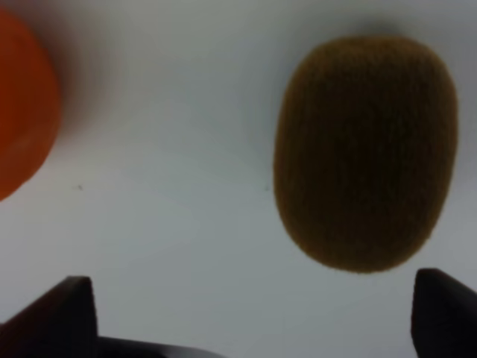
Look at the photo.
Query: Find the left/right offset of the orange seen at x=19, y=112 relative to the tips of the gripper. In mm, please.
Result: left: 70
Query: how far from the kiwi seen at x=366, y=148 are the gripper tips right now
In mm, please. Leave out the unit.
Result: 54
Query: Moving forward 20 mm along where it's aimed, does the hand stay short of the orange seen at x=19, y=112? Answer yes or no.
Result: Yes.
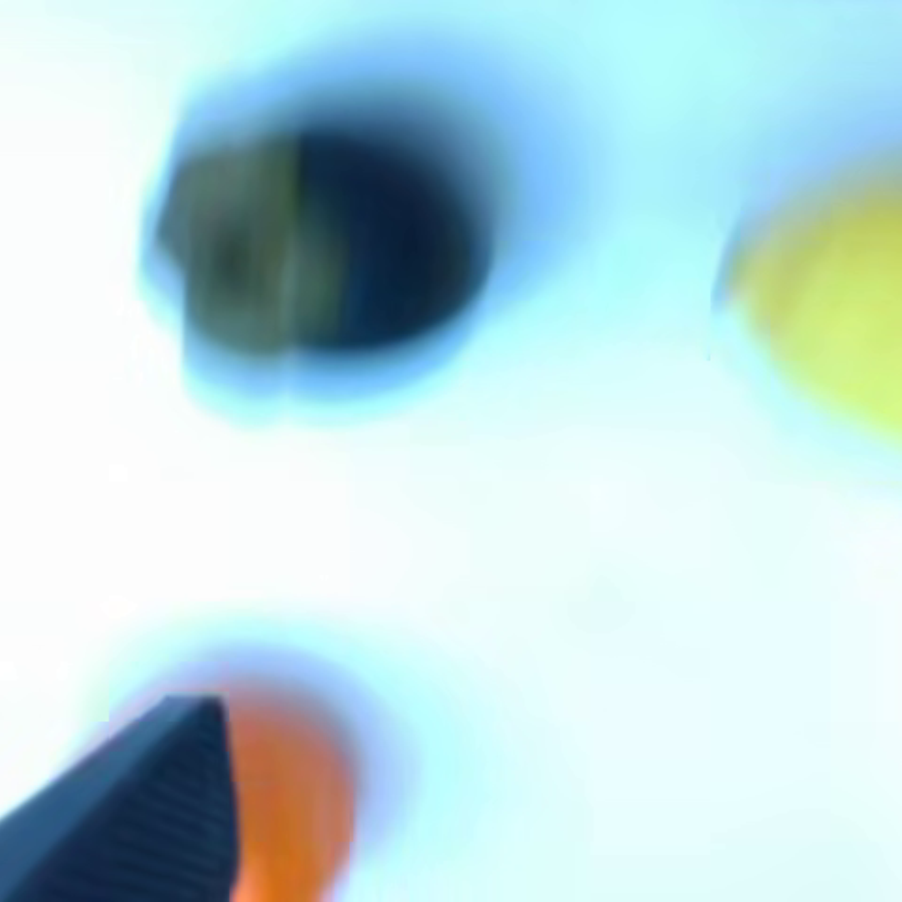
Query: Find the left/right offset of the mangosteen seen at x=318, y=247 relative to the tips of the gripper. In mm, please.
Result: left: 52
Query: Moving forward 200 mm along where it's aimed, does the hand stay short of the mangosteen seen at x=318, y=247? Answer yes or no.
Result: No.
